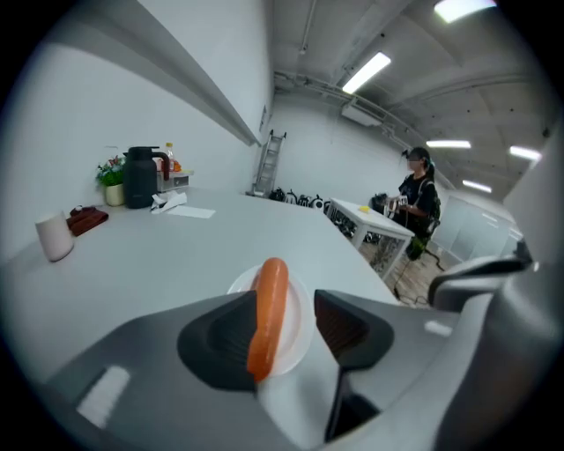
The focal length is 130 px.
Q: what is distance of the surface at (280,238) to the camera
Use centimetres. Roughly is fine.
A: The depth is 37 cm.
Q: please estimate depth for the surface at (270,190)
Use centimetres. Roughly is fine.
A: Approximately 317 cm.
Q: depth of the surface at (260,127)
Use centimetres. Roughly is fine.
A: It's about 214 cm away.
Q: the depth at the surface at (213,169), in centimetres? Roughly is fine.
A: The surface at (213,169) sits about 122 cm away.
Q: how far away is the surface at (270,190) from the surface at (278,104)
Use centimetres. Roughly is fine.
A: Around 214 cm.
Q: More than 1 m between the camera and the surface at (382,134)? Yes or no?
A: Yes.
